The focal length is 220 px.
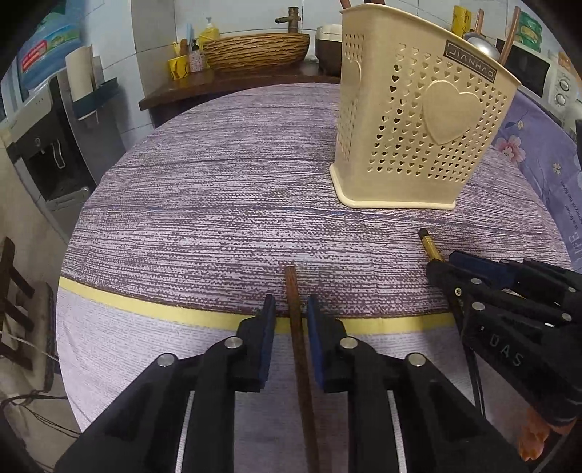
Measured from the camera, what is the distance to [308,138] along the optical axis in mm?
247

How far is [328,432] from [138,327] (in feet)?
0.43

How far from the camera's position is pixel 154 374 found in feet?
0.18

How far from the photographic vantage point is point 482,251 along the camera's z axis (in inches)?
6.11

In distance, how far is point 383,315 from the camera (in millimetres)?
125

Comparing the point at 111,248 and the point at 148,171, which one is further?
the point at 148,171

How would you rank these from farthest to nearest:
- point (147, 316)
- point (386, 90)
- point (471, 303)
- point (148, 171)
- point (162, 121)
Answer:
1. point (162, 121)
2. point (148, 171)
3. point (147, 316)
4. point (386, 90)
5. point (471, 303)

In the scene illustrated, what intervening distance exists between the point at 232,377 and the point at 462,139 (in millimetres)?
205

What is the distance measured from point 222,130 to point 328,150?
14.7cm

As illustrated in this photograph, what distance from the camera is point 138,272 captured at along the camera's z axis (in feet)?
0.45

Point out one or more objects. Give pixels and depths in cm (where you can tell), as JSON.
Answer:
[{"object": "wicker basket", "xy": [255, 51]}, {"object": "holder", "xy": [418, 120], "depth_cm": 11.2}, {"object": "water dispenser", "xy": [44, 146]}, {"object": "yellow band", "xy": [146, 309]}, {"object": "brown wooden chopstick", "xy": [295, 317], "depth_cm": 12.4}, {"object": "purple striped cloth", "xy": [218, 204], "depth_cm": 17.8}]

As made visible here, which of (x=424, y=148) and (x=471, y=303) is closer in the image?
(x=471, y=303)

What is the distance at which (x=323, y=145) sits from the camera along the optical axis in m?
0.24

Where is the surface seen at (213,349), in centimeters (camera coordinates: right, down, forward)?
(-2.9, 3.9, 7.4)

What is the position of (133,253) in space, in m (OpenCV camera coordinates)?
(-0.127, 0.007, 0.147)

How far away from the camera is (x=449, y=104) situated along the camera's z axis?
97mm

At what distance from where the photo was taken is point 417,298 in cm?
13.1

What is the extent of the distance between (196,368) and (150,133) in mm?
365
